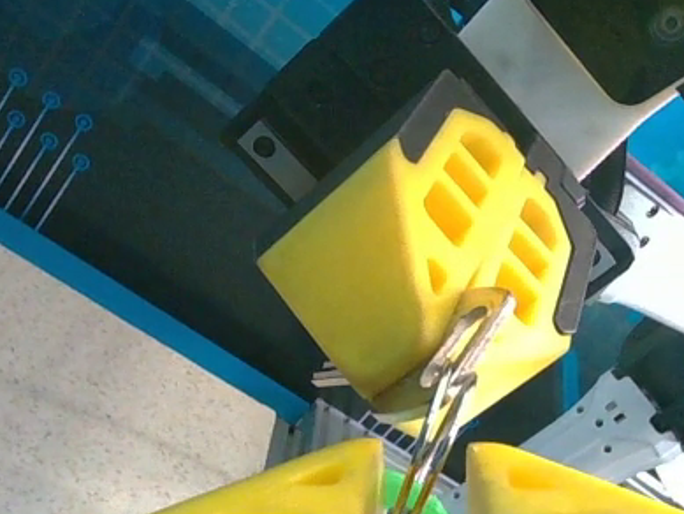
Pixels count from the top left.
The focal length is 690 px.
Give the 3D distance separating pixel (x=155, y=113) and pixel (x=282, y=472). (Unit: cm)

Roughly 67.4 cm in a straight line.

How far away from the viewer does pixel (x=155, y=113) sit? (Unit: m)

Maybe 0.709 m.

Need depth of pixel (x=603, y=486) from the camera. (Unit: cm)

About 7.4 cm.

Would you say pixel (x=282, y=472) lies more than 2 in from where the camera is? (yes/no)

yes

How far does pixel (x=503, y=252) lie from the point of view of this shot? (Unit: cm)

Around 12.2 cm.

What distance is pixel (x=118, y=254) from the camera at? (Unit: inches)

Pixel (x=118, y=254) sits about 30.6 in away.

